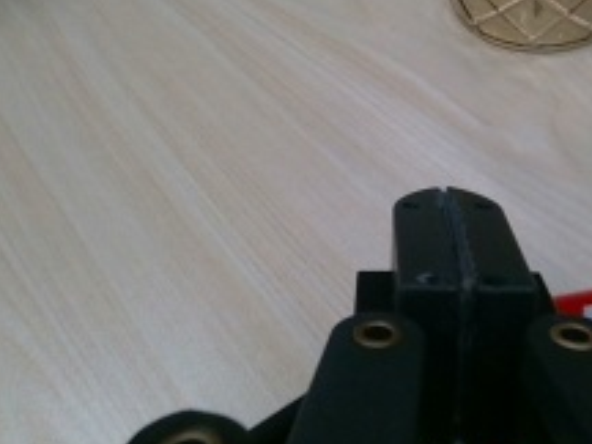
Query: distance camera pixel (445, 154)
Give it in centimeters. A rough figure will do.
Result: 19 centimeters
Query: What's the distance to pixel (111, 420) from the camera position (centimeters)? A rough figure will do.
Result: 17 centimeters
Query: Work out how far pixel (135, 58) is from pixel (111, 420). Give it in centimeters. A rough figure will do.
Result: 14 centimeters
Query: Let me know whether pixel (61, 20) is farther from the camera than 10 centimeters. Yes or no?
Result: yes
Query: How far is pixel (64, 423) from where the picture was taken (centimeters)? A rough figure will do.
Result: 18 centimeters
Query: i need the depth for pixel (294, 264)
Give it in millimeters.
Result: 182 millimeters
